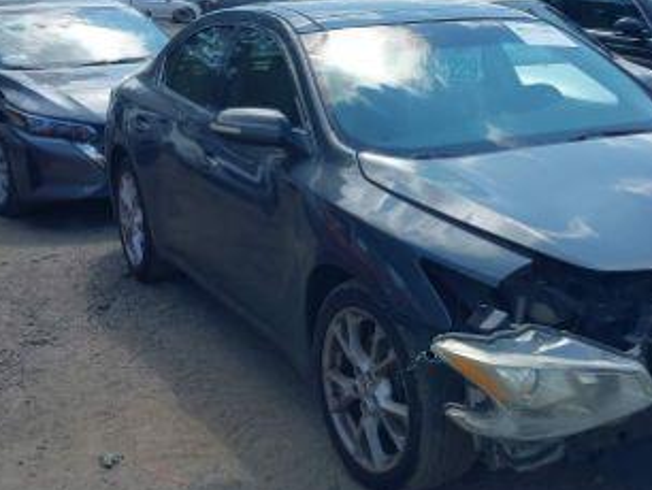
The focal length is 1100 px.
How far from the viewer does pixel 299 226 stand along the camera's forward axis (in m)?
4.16

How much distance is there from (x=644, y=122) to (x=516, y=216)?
1328 millimetres

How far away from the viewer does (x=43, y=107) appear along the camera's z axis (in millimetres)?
7740

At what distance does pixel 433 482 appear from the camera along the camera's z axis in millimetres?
3588

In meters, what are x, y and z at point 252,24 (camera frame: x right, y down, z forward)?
(-0.34, -1.03, 5.16)

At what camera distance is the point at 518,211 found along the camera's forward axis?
3470mm

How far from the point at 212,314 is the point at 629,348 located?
3.05 m

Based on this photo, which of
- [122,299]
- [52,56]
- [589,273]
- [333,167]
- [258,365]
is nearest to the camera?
[589,273]

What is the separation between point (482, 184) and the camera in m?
3.71

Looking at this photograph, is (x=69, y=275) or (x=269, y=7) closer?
(x=269, y=7)

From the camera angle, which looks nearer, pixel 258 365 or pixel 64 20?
pixel 258 365

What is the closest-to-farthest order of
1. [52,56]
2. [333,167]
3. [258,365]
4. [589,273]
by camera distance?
[589,273] < [333,167] < [258,365] < [52,56]

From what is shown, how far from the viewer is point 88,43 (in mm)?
8907

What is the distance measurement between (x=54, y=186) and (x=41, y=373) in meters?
2.68

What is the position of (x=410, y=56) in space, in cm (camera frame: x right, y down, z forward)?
(36, -80, 464)

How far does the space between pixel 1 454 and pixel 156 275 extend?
1962mm

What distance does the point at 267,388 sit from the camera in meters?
4.88

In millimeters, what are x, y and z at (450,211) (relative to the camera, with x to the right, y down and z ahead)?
(404, -107, 3546)

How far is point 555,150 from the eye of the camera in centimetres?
405

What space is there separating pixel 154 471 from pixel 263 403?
658mm

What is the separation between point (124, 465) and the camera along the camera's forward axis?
4.29m

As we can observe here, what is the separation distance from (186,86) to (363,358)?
7.67ft

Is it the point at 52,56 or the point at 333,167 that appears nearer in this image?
the point at 333,167
